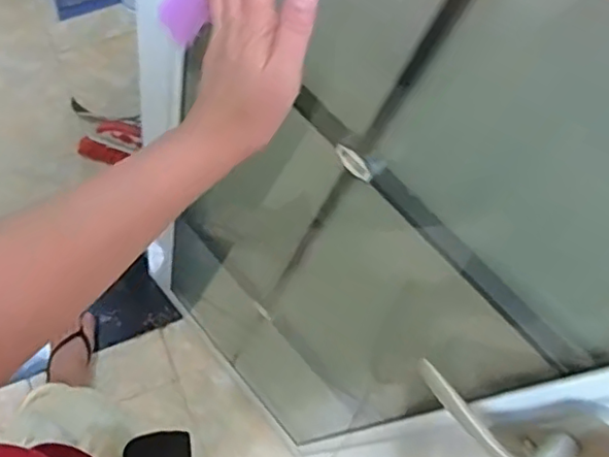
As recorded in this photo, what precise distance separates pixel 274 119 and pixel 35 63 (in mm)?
1320

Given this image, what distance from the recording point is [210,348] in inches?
52.93

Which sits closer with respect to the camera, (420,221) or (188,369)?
(420,221)

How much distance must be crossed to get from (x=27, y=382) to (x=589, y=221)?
1030 millimetres

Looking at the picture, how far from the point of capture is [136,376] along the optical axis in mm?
1315

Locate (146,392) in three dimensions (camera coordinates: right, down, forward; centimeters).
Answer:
(-33.3, 34.1, 130.6)

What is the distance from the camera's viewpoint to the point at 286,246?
4.725 feet

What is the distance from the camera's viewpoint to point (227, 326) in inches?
53.27

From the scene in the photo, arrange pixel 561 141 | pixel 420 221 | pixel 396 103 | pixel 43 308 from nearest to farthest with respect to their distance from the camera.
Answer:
pixel 43 308 → pixel 396 103 → pixel 420 221 → pixel 561 141

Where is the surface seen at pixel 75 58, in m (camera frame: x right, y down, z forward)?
(-0.579, -0.429, 1.530)

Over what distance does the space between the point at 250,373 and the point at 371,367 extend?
293mm

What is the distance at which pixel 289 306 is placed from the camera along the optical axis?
4.951 ft

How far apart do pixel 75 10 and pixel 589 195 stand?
4.245ft

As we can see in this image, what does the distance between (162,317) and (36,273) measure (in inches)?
40.58

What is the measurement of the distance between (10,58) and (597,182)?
4.296ft

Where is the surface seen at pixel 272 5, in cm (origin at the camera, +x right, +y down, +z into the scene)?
(-2.2, -13.6, 39.3)

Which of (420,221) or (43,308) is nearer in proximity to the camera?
(43,308)

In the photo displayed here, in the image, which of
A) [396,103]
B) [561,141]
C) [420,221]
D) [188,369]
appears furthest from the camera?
[188,369]

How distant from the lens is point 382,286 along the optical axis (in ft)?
4.812

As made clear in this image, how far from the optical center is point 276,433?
1.319 m

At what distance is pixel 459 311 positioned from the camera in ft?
4.600

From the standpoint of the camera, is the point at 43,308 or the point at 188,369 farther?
the point at 188,369

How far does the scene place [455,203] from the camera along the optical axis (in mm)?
888
